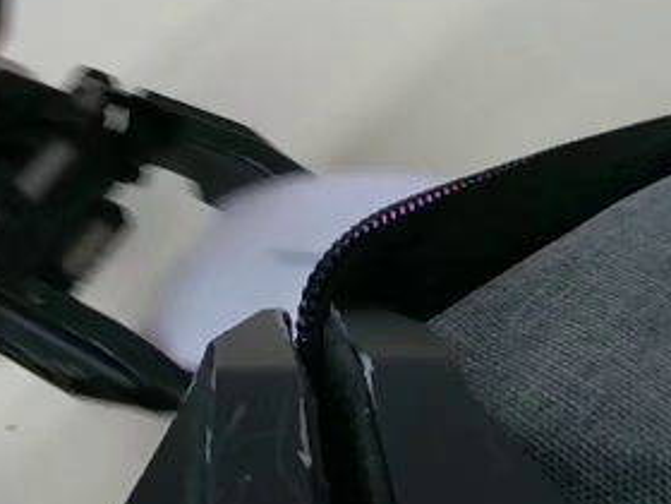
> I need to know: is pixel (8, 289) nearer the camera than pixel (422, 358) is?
no
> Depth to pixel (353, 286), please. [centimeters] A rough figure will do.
roughly 10 cm
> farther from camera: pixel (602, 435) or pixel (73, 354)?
pixel (73, 354)
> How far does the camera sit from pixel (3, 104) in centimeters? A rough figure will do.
roughly 24 cm
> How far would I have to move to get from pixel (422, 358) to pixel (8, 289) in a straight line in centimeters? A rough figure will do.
roughly 17 cm
